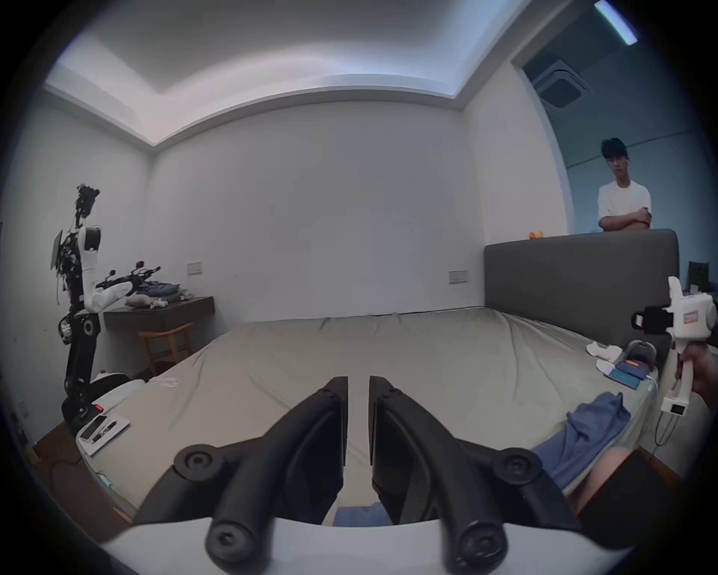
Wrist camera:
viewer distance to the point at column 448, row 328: 44.1 inches.
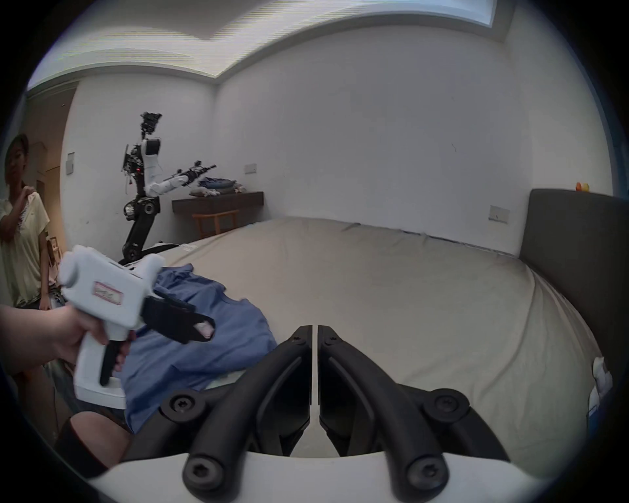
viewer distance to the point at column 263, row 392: 2.1 inches.
